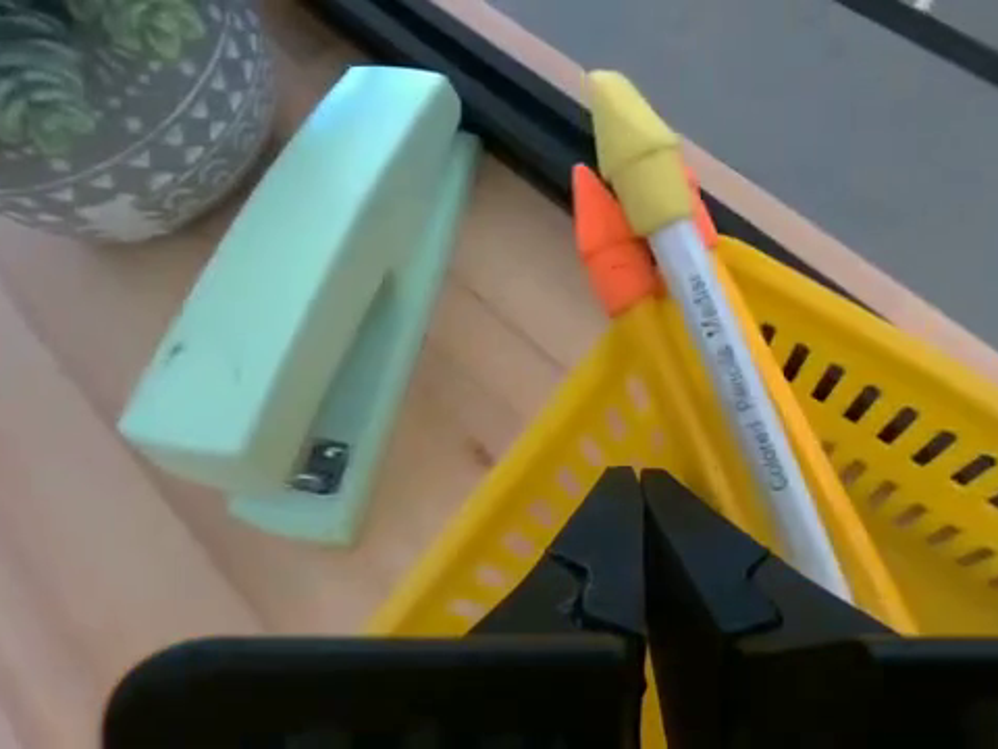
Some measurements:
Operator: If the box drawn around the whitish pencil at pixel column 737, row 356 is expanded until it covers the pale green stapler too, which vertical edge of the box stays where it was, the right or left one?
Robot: Right.
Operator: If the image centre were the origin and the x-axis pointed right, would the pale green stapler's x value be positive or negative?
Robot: Negative.
